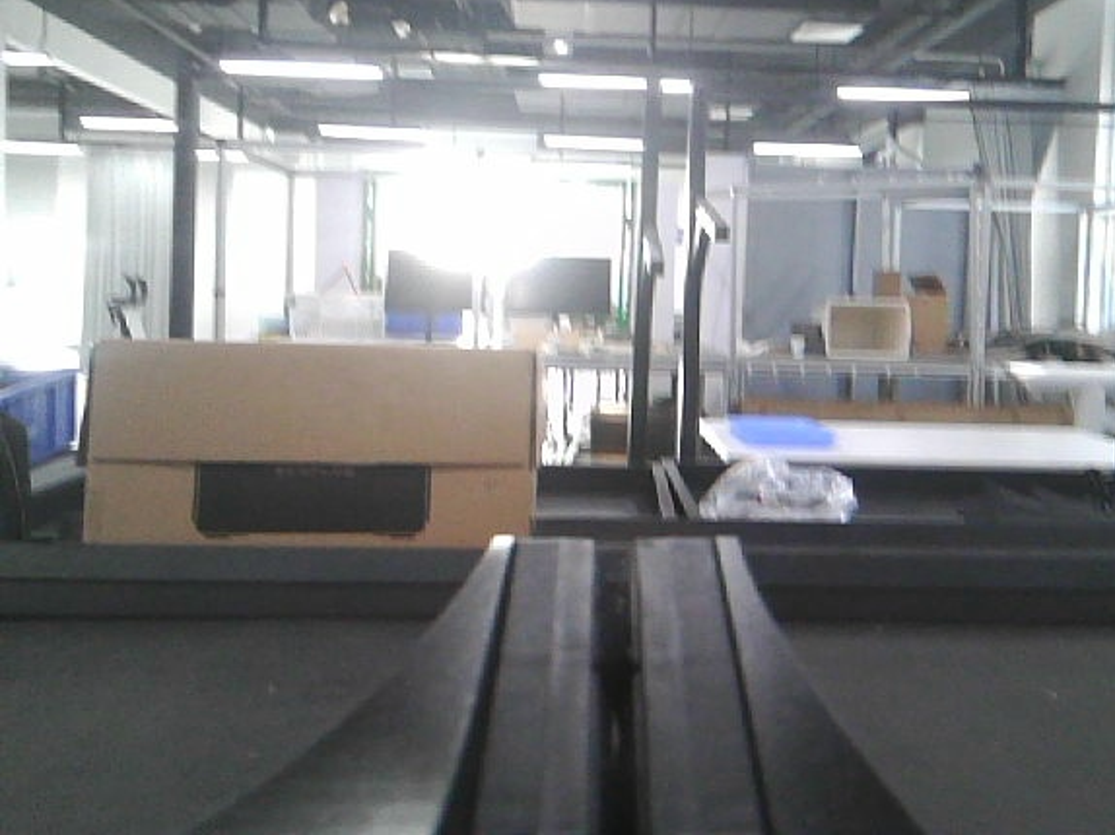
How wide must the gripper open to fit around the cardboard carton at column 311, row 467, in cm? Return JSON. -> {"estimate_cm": 22.7}
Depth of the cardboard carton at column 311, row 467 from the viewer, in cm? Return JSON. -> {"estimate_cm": 109.0}
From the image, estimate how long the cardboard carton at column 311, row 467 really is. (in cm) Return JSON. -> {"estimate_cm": 47.9}
